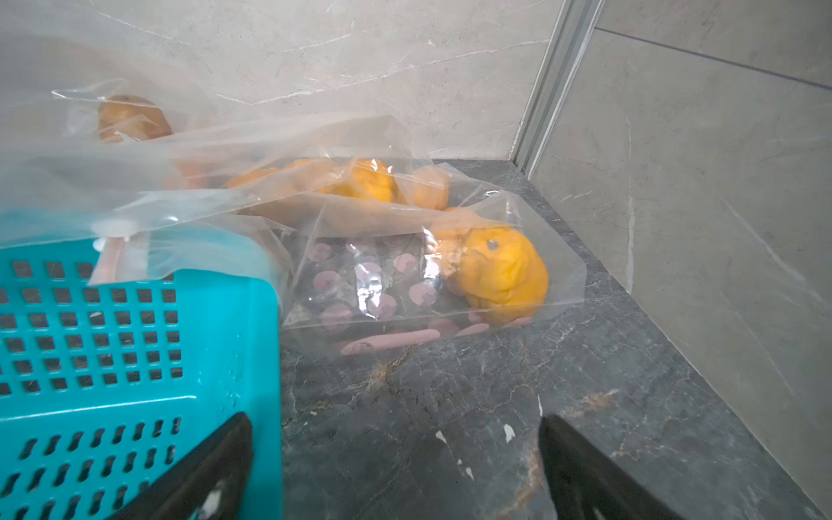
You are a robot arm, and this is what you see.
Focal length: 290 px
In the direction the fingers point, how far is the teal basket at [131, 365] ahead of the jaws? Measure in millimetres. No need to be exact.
approximately 61 millimetres
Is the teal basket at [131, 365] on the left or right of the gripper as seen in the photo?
left
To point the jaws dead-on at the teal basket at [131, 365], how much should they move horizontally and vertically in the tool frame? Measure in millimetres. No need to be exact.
157 millimetres left and 38 millimetres down
